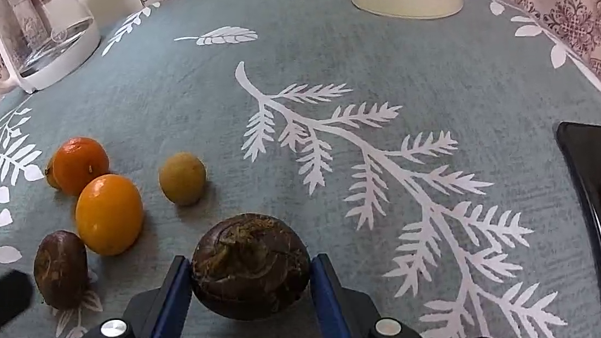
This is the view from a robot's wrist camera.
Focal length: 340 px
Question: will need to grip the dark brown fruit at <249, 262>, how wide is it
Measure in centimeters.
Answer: 4.0 centimeters

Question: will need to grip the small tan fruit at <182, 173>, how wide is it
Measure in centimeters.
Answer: 2.6 centimeters

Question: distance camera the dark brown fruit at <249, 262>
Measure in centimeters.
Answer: 10.8 centimeters

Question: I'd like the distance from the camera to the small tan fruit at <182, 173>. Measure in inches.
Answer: 6.7 inches

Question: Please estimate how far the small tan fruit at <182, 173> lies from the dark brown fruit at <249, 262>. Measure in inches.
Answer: 3.1 inches

